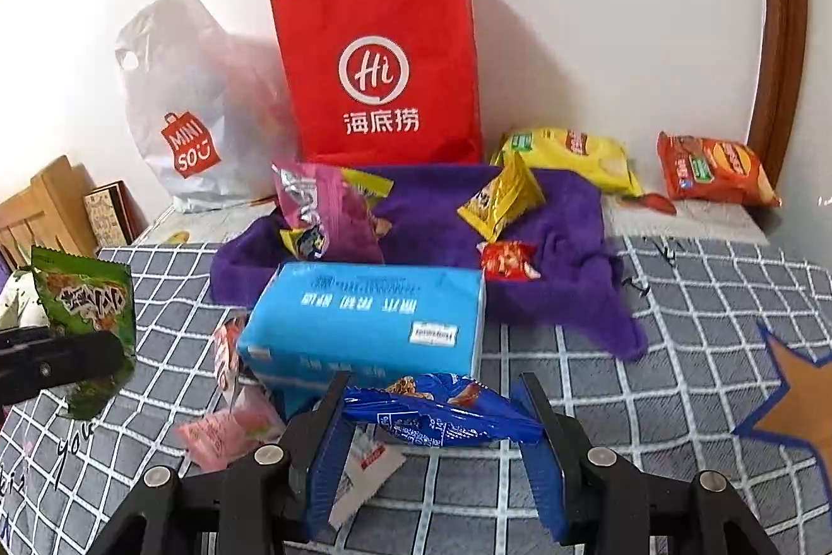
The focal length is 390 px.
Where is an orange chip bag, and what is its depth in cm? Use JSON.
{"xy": [699, 167], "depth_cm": 41.6}
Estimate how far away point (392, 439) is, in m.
0.23
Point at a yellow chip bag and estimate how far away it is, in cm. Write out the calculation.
Pixel: (510, 193)
Edges: (487, 183), (521, 215)
Apparent span = √((521 − 487)² + (215 − 183)²) = 47 px
Physical span ≈ 4.7 cm
Depth = focal length × physical span ÷ apparent span = 390 × 4.7 ÷ 47 = 39.0 cm
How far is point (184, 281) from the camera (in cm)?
36.9
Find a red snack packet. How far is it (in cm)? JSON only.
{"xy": [503, 259], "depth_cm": 31.3}
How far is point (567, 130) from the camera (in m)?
0.48
